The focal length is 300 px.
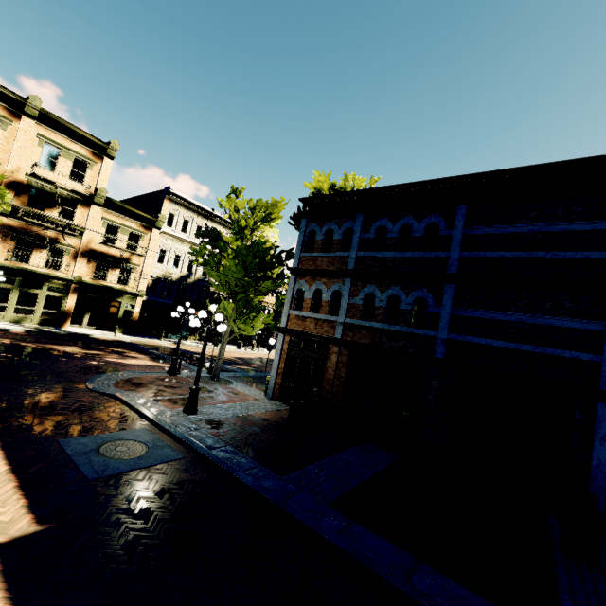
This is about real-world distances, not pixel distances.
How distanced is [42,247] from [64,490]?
77.3 ft

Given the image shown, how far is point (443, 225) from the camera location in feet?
35.7

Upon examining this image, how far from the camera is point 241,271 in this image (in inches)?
581

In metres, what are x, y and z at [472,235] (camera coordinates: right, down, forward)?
(5.76, -2.29, 10.27)

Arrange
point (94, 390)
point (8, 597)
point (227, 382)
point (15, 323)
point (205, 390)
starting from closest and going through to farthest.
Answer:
point (8, 597)
point (94, 390)
point (205, 390)
point (227, 382)
point (15, 323)

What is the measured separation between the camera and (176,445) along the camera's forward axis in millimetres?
7883

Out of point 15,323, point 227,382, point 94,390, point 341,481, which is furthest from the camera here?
point 15,323

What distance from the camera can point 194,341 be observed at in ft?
108

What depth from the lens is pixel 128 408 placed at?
9.82m

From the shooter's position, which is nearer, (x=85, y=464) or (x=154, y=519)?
(x=154, y=519)

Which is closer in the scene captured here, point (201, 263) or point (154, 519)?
point (154, 519)

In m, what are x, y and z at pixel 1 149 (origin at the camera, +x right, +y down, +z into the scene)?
(-19.92, -10.16, 20.02)

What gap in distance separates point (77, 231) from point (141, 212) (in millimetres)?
5329

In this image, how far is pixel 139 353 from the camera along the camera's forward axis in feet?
65.3

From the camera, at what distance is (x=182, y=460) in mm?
7164

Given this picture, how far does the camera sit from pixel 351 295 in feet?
41.2

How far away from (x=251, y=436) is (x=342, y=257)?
7943mm

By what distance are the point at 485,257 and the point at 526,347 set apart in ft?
9.95

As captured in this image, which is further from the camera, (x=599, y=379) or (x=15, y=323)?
(x=15, y=323)

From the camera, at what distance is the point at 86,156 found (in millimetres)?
23500

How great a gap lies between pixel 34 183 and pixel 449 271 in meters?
27.6

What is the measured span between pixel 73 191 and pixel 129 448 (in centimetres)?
2353

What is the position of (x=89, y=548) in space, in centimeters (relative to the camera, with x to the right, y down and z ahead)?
(-298, 343, 423)
